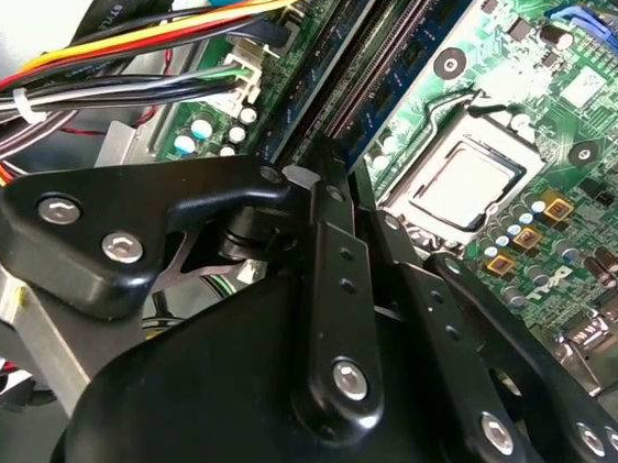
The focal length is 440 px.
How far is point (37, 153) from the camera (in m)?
0.188
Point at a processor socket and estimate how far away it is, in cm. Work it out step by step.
Position in the image: (474, 168)
Edge pixels: (425, 230), (507, 128)
Apparent size = sqrt((507 - 425)^2 + (230 - 128)^2) = 131 px
True size: about 5.5 cm
Distance from the camera = focal length * true size / apparent size = 440 * 5.5 / 131 = 18.5 cm
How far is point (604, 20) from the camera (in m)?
0.135
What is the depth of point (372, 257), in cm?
12.0
